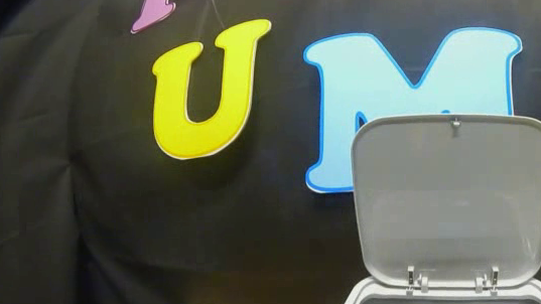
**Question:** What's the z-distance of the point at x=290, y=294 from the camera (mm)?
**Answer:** 623 millimeters

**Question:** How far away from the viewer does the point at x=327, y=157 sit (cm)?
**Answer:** 52.0 centimeters

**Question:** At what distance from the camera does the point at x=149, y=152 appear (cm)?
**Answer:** 75.2 centimeters

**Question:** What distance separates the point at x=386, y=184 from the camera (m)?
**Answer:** 0.277 meters

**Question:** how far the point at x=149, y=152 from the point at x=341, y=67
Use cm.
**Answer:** 47.4 centimeters

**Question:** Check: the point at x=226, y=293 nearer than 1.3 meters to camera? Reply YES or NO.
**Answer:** YES

